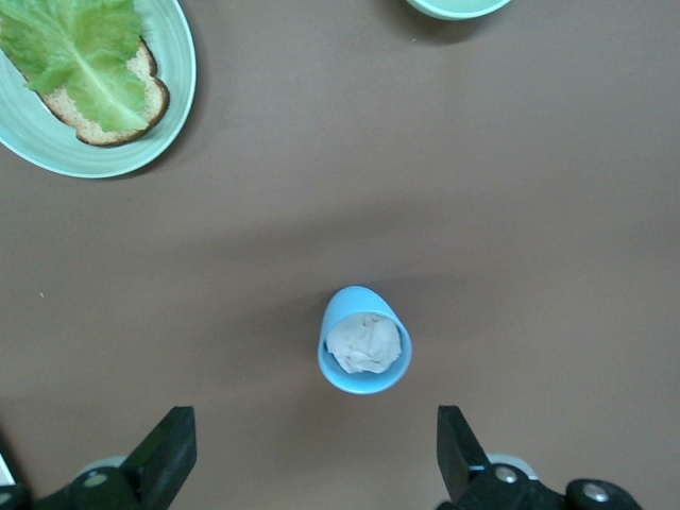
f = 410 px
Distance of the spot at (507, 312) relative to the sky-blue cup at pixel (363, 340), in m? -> Just about 0.183m.
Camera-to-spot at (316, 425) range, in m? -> Maybe 0.479m.
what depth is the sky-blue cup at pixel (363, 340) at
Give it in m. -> Maybe 0.379m.
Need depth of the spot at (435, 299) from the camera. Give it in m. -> I'd say 0.448m.
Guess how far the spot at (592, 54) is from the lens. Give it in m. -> 0.393m or so.
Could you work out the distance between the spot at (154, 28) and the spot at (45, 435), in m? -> 0.447m or so.
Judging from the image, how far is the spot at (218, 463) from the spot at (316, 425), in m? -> Around 0.126m.
